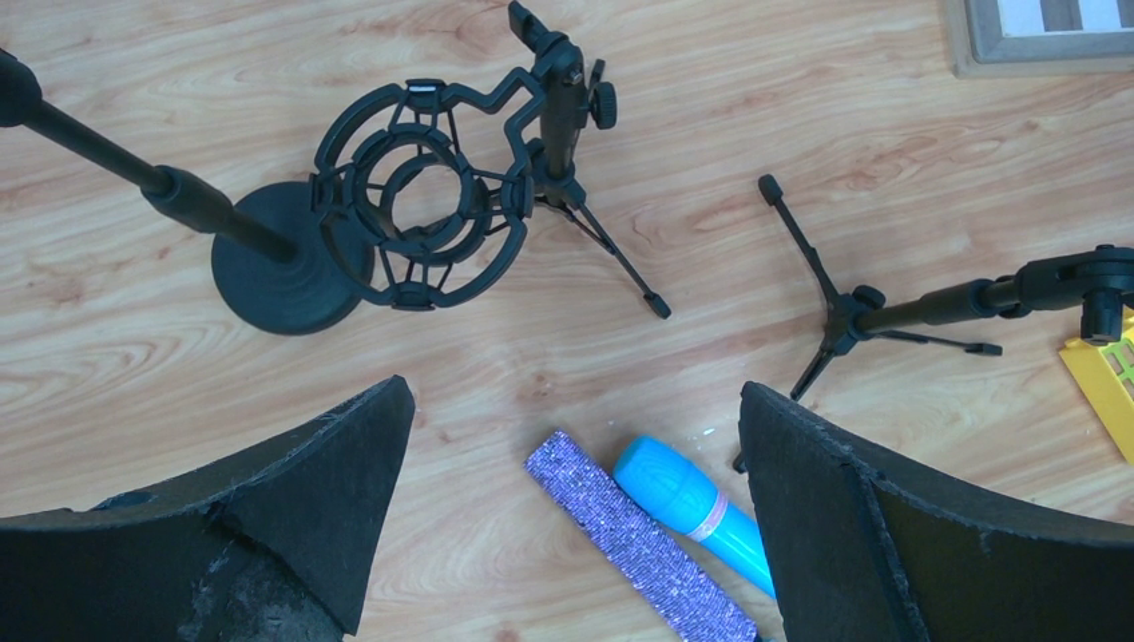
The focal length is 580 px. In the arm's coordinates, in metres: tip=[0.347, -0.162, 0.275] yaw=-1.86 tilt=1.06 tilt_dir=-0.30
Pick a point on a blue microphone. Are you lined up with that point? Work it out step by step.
Blue microphone: at (659, 478)
Going straight down, the gripper lands at: (564, 414)
Offset right in the image ≈ 0.060 m
Offset up in the image ≈ -0.041 m
Image right, in the arm's axes = (cos(yaw), sin(yaw)) = (cos(-1.86), sin(-1.86)) = (-0.285, -0.958)
Image up, in the arm's axes = (-sin(yaw), cos(yaw)) = (0.958, -0.285)
Move = offset right × image right + offset up × image up = 0.060 × (-0.285, -0.958) + (-0.041) × (0.958, -0.285) = (-0.056, -0.046) m
Goal = tip + move = (0.347, -0.162) + (-0.056, -0.046) = (0.291, -0.208) m
Distance to move = √((-0.056)² + (-0.046)²) = 0.072 m
Lined up (within 0.02 m)? 0.072 ≥ 0.02, so no
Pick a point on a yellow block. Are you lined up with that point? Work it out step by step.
Yellow block: at (1099, 367)
Going straight down, the gripper lands at: (564, 414)
Offset right in the image ≈ 0.377 m
Offset up in the image ≈ 0.035 m
Image right, in the arm's axes = (cos(yaw), sin(yaw)) = (cos(-1.86), sin(-1.86)) = (-0.285, -0.958)
Image up, in the arm's axes = (-sin(yaw), cos(yaw)) = (0.958, -0.285)
Move = offset right × image right + offset up × image up = 0.377 × (-0.285, -0.958) + 0.035 × (0.958, -0.285) = (-0.074, -0.371) m
Goal = tip + move = (0.347, -0.162) + (-0.074, -0.371) = (0.273, -0.533) m
Distance to move = √((-0.074)² + (-0.371)²) = 0.378 m
Lined up (within 0.02 m)? 0.378 ≥ 0.02, so no
